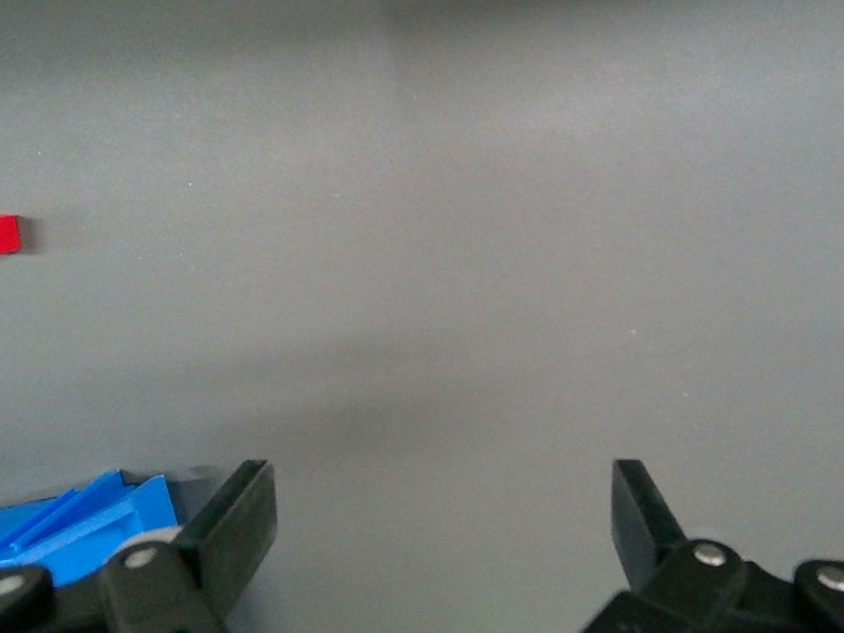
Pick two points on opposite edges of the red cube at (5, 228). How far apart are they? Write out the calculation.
True size ≈ 3.8 cm
Endpoints: (5, 215), (5, 253)
Size in pixels = 253 - 215 = 38 px
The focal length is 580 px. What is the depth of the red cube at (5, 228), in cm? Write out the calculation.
Depth = focal length × true size / size in pixels = 580 × 3.8 / 38 = 58.0 cm
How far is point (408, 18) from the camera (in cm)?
52.2
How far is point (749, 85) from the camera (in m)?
0.53
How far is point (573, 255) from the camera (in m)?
0.56
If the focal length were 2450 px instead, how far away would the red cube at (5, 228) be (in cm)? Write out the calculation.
Depth = focal length × true size / size in pixels = 2450 × 3.8 / 38 = 245.0 cm
